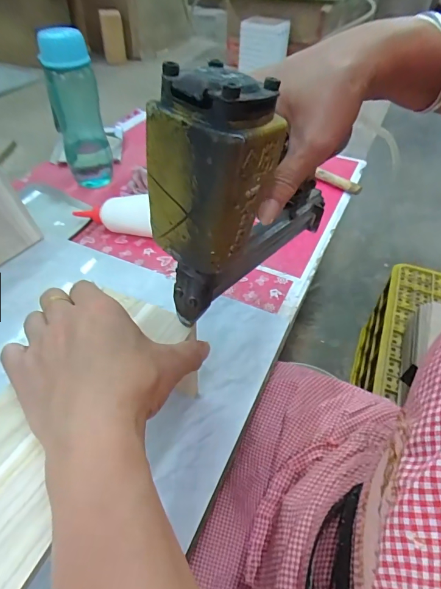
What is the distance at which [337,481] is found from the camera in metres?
0.34

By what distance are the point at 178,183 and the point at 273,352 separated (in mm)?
271

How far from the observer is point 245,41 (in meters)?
1.08

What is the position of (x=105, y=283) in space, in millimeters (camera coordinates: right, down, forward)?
(-151, -14, 496)

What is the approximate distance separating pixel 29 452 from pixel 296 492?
0.25m

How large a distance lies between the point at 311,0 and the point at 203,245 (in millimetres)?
1187

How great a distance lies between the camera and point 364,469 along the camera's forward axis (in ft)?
1.09

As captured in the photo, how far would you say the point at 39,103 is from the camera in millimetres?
902

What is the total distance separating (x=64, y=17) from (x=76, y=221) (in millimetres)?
1041

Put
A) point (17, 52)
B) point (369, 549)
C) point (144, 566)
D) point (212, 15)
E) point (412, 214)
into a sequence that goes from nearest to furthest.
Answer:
point (144, 566) < point (369, 549) < point (17, 52) < point (412, 214) < point (212, 15)

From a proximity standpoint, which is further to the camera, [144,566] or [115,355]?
[115,355]

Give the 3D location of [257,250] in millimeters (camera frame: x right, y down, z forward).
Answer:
(31, -36, 319)

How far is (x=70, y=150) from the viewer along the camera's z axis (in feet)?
2.28

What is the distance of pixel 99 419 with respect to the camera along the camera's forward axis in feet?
0.59

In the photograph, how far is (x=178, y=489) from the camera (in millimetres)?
315

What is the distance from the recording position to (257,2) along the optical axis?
43.19 inches

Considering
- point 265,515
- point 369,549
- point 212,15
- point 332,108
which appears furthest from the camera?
point 212,15

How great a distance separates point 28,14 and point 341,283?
137.0cm

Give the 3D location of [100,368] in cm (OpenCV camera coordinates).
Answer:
(-6.5, 4.0, 20.7)

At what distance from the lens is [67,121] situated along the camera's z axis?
2.167ft

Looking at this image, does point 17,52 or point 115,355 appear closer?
point 115,355

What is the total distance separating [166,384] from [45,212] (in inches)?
19.96
